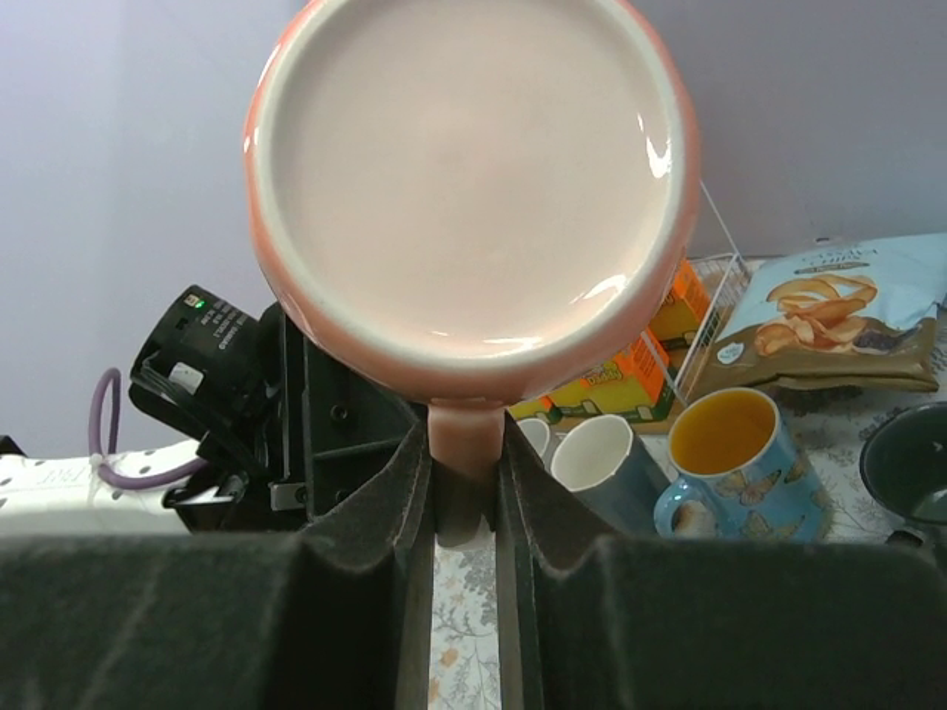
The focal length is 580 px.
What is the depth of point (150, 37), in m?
0.705
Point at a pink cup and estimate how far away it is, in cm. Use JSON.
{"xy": [465, 380], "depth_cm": 9.5}
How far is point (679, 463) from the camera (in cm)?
44.0
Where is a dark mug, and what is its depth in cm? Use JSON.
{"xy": [903, 465], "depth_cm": 39.0}
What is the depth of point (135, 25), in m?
0.697
